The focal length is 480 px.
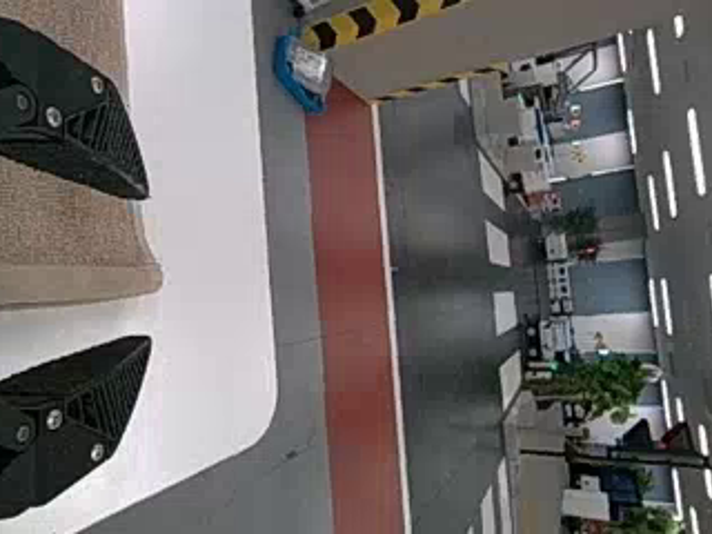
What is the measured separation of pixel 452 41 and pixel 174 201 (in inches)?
89.38

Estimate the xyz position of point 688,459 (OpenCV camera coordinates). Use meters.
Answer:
(3.412, 1.986, 5.216)

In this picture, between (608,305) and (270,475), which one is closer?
(270,475)

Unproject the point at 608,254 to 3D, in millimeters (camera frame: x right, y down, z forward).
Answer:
(6985, -342, 13935)

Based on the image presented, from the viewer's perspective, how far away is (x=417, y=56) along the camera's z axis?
239.0 cm

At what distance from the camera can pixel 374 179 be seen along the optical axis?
2910mm

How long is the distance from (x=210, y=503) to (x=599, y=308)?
14.697m

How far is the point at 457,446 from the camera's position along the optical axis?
4033mm

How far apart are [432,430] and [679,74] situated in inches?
302.33

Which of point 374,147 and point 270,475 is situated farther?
point 374,147

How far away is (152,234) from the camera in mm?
285

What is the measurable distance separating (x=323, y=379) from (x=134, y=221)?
1.886 metres

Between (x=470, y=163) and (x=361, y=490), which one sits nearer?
(x=361, y=490)

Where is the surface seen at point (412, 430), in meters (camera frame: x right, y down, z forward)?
(0.350, 1.033, 3.084)

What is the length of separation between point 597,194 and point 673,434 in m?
9.808

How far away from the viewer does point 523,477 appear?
661.3cm

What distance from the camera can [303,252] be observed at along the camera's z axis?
2042 mm

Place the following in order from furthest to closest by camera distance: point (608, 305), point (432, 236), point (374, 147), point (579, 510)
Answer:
point (608, 305) > point (579, 510) > point (432, 236) > point (374, 147)

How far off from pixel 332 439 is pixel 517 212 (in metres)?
8.750

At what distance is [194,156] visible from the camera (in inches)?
12.82

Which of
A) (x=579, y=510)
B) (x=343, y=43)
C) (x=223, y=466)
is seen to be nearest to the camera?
(x=223, y=466)

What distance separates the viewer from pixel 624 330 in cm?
1392.0

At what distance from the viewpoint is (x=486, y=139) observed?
670.0cm
